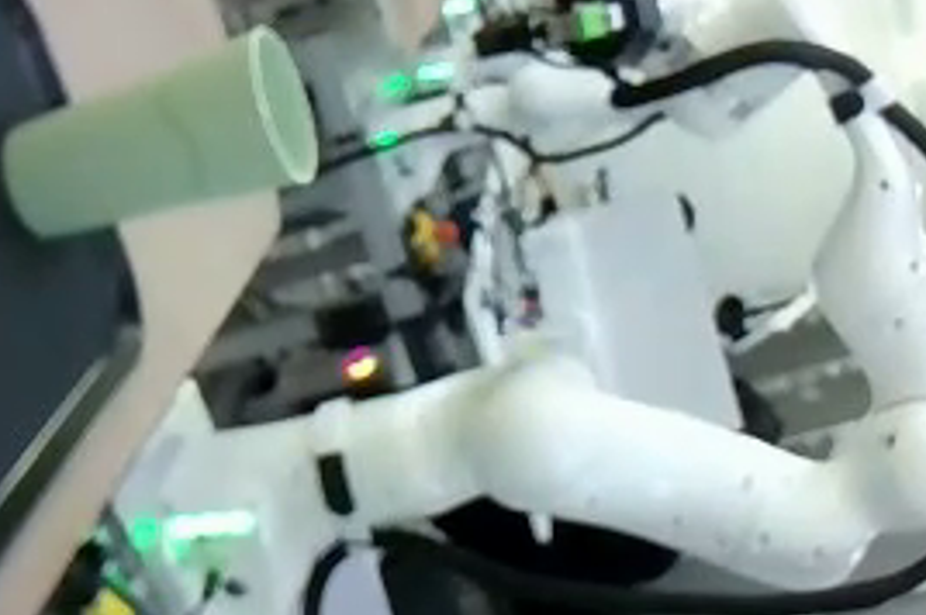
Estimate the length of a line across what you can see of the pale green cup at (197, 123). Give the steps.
True span ≈ 17.6 cm
Opposite edges: (1, 167), (304, 100)
Span in the image = √((304 - 1)² + (167 - 100)²) = 310 px
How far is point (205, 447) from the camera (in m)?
1.106
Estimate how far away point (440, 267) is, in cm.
254.9
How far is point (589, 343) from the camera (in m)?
2.562
